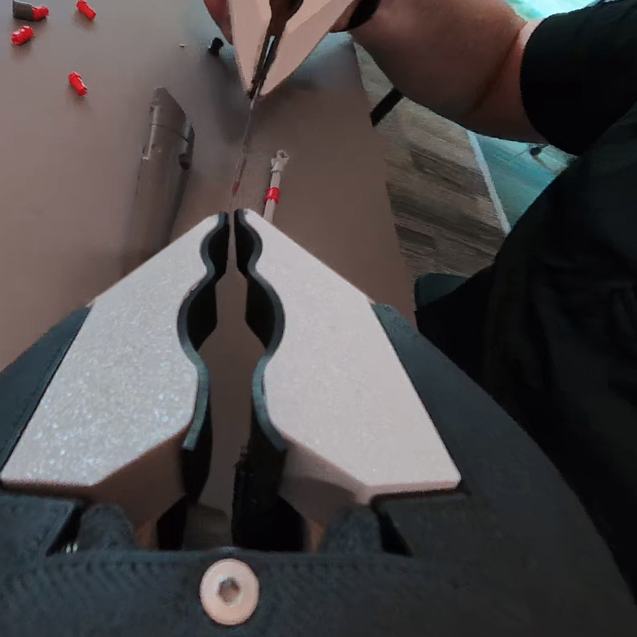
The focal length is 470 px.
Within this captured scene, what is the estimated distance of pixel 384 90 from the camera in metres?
2.054

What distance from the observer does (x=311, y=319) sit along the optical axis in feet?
0.306

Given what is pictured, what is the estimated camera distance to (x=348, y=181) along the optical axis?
0.960 ft

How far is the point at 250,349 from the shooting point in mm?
200

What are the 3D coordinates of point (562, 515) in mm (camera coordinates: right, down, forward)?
(30, 24, 70)

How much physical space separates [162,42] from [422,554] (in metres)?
0.280

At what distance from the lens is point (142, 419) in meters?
0.070

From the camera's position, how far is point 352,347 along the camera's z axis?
89mm

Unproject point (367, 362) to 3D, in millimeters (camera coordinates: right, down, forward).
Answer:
(8, 7, 86)

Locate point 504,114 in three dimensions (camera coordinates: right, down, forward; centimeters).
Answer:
(15.8, -18.1, 43.1)

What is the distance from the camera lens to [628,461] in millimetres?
287

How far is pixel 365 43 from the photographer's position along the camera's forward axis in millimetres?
370

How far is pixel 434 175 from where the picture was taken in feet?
6.459
